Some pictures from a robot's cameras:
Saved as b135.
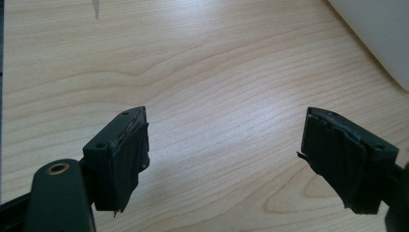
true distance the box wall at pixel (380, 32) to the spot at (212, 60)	13.8 centimetres.
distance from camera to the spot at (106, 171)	6.5 centimetres.
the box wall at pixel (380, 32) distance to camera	16.9 centimetres.
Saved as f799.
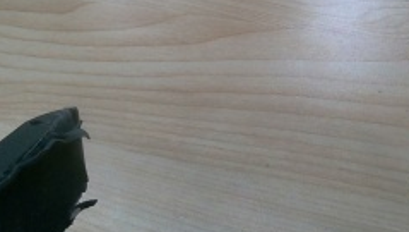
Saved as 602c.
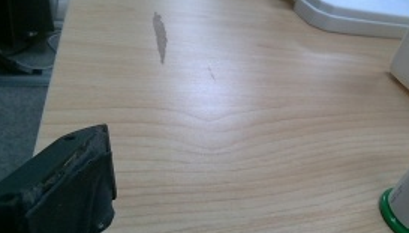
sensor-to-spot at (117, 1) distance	31.6 centimetres.
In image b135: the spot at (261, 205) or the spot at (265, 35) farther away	The spot at (265, 35).
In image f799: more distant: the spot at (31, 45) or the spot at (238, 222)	The spot at (31, 45).
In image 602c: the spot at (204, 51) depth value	26.8 centimetres.
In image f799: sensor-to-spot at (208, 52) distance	17.0 centimetres.
